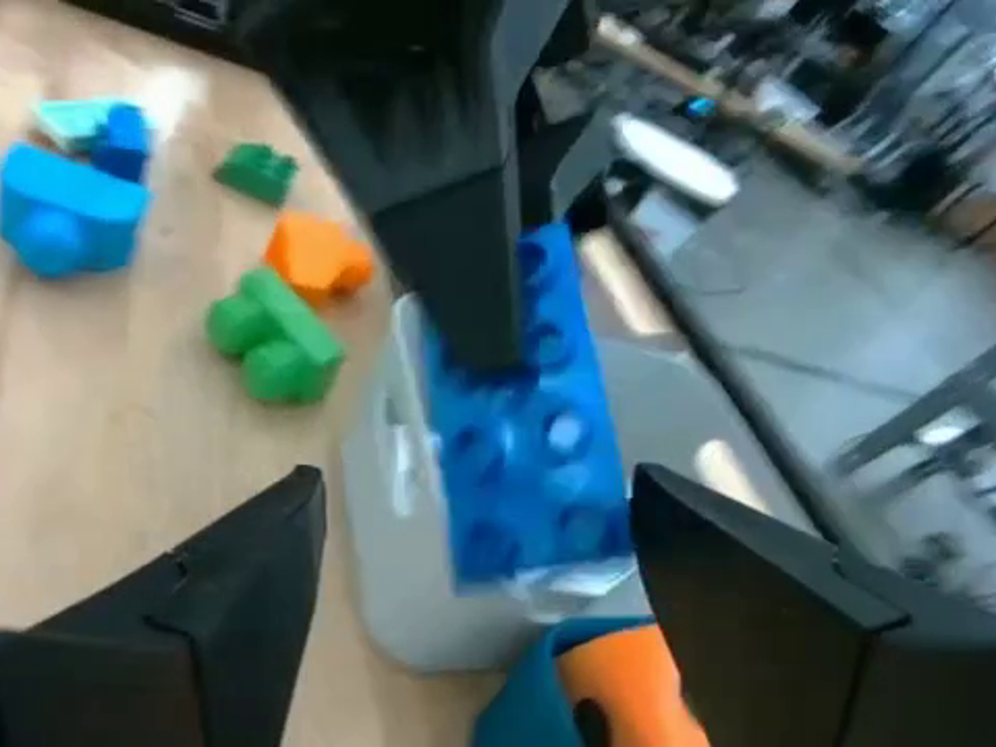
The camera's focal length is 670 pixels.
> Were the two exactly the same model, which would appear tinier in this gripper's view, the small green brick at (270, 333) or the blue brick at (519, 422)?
the small green brick
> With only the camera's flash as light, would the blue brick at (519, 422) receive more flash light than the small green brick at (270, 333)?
yes
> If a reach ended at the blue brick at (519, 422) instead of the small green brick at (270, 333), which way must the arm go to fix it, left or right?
left
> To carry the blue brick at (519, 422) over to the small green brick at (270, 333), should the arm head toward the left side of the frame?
yes
